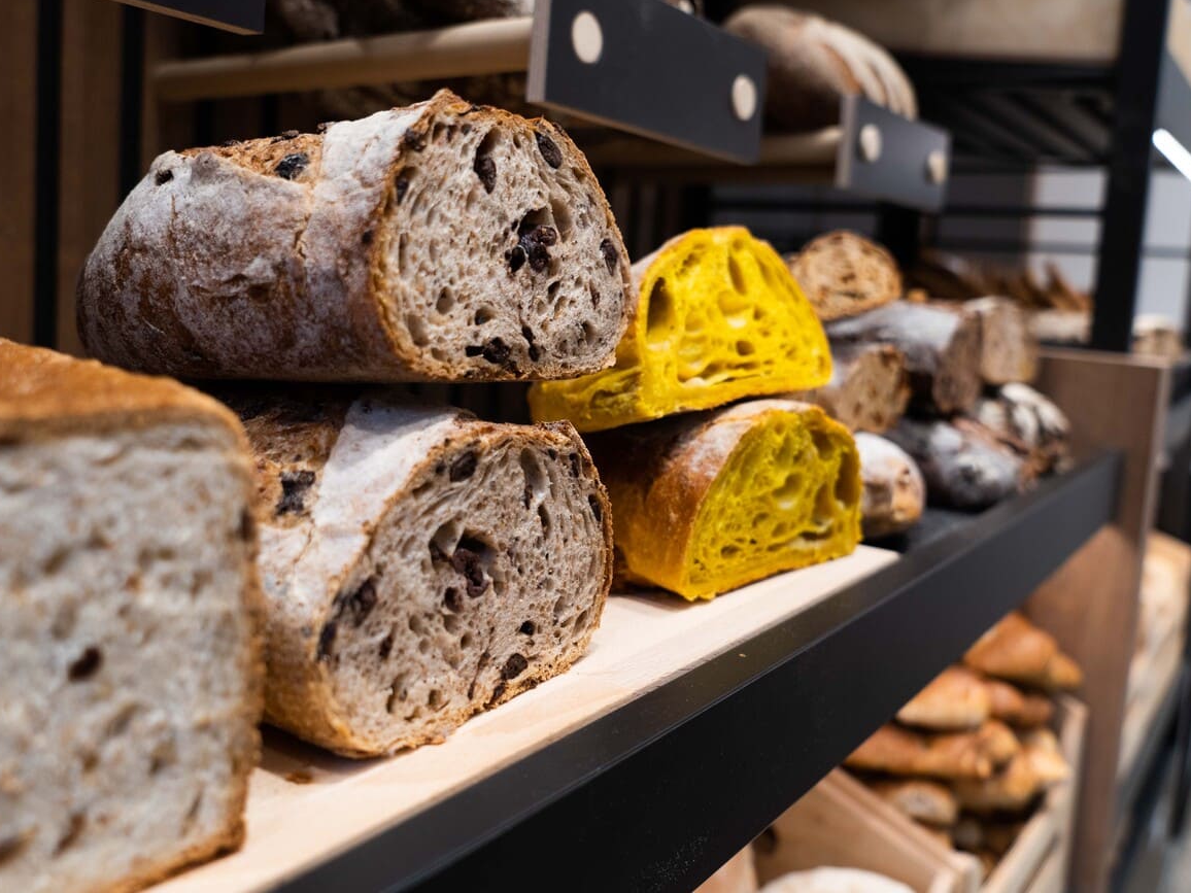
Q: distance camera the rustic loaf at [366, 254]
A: around 49.1 cm
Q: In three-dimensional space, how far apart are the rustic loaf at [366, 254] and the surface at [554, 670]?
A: around 18.1 cm
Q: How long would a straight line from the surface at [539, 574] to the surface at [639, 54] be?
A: around 27.7 cm
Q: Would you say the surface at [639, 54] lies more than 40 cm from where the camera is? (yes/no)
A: yes
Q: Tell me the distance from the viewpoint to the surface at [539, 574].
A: around 54.6 cm
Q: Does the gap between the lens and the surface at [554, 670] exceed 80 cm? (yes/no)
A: no
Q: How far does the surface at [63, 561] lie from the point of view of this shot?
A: around 39.3 cm
